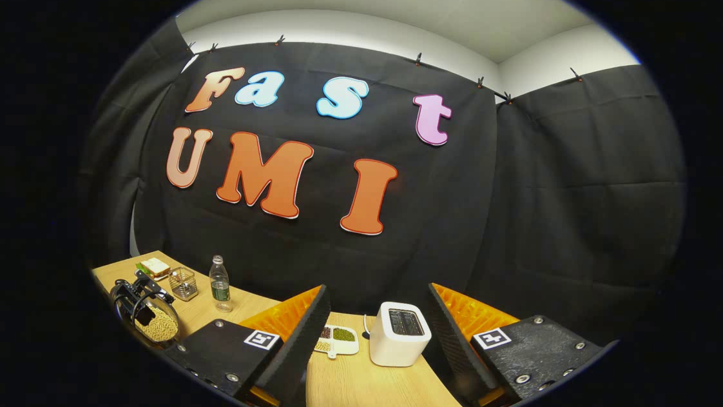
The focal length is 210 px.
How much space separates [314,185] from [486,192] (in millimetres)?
687

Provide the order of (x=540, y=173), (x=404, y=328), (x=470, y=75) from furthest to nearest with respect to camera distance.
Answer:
(x=470, y=75) → (x=540, y=173) → (x=404, y=328)

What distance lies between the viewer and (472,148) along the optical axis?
75.6cm

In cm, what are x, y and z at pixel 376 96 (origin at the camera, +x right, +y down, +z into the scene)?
(5.3, -48.5, 71.9)

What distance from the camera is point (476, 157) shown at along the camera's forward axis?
75.4 cm

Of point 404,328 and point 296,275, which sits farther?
point 296,275

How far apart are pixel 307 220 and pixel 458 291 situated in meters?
0.705

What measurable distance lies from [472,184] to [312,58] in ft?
3.181

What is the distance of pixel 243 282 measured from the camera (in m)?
0.663

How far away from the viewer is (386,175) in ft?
2.343

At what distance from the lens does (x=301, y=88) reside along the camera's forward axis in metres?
0.694

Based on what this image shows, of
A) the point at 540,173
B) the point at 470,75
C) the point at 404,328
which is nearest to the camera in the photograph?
the point at 404,328

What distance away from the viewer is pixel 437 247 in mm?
736

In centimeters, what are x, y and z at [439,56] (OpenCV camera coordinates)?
(61.8, -139.4, 119.7)

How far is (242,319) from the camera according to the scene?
1.528 ft

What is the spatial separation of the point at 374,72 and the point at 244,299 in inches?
45.81

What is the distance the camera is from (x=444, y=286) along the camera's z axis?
737 mm

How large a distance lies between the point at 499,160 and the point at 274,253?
41.38 inches

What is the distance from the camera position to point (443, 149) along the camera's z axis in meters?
0.742

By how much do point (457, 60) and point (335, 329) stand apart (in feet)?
7.146

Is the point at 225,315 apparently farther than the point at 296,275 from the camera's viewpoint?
No

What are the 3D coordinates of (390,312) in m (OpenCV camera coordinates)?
(0.073, 0.345, 0.494)

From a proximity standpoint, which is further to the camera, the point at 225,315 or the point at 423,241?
the point at 423,241
